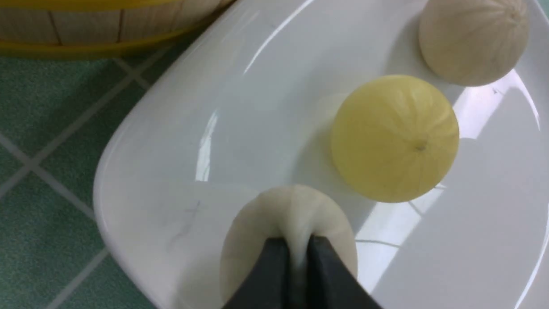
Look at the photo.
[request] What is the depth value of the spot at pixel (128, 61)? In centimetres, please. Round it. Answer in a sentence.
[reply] Along the camera's viewing axis, the spot at pixel (128, 61) is 16 centimetres out.
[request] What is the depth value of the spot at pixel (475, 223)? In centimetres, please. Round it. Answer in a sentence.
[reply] Along the camera's viewing axis, the spot at pixel (475, 223) is 22 centimetres out.
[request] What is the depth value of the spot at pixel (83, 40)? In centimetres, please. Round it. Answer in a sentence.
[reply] Along the camera's viewing axis, the spot at pixel (83, 40) is 13 centimetres out.
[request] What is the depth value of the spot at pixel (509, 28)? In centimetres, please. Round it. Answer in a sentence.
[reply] Along the camera's viewing axis, the spot at pixel (509, 28) is 18 centimetres out.
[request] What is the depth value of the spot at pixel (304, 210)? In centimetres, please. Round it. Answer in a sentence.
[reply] Along the camera's viewing axis, the spot at pixel (304, 210) is 12 centimetres out.
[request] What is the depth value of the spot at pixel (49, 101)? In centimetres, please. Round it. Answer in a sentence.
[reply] Along the camera's viewing axis, the spot at pixel (49, 101) is 14 centimetres out.
